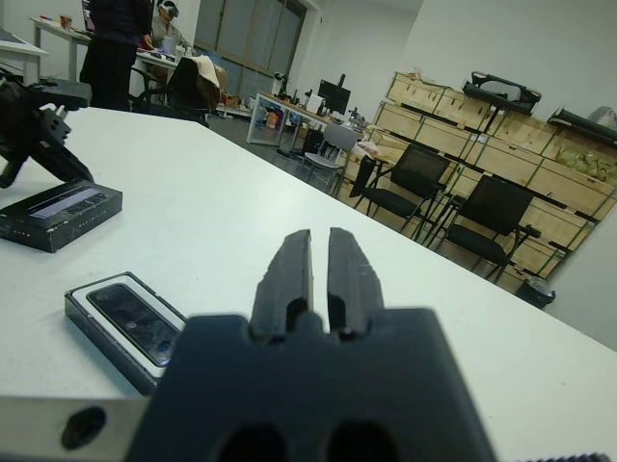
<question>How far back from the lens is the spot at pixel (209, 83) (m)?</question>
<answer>2.248 metres</answer>
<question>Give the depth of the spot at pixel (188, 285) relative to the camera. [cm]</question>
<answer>28.7 centimetres</answer>
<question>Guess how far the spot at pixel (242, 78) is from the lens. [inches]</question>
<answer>179.8 inches</answer>
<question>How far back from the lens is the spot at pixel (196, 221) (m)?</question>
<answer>0.397 metres</answer>
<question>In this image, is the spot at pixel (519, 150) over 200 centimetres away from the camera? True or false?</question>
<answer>true</answer>
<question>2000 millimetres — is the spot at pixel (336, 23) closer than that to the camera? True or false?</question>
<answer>false</answer>
